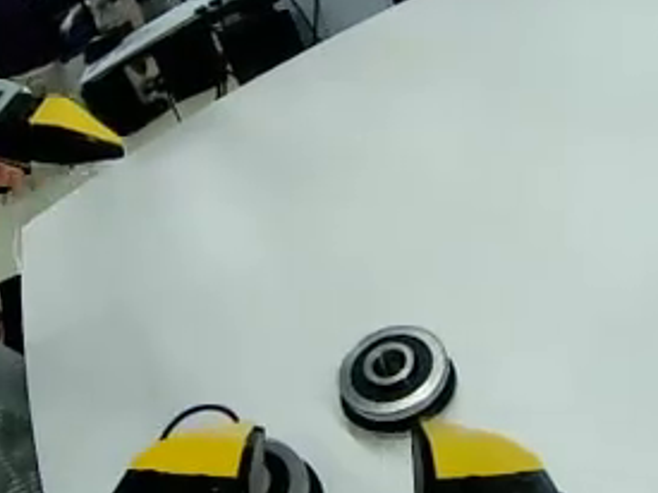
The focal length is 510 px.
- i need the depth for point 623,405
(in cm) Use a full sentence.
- From where the picture was taken, point 623,405 is about 15.0 centimetres away.
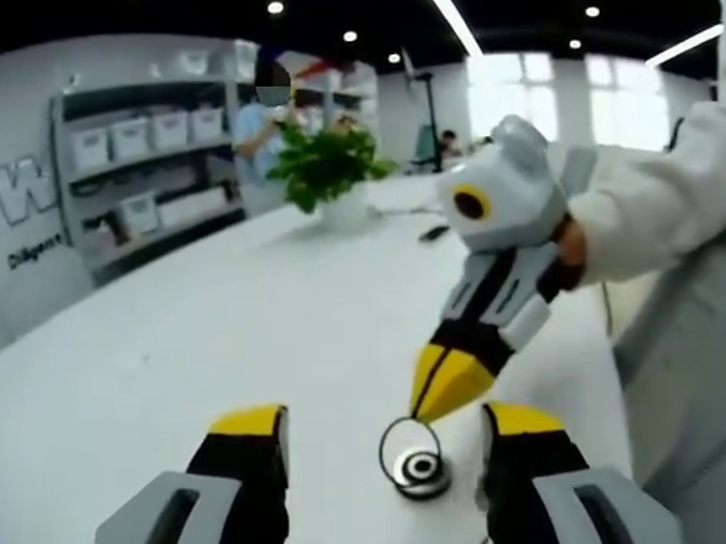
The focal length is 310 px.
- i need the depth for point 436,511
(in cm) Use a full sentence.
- From where the picture was taken, point 436,511 is about 16.5 centimetres away.
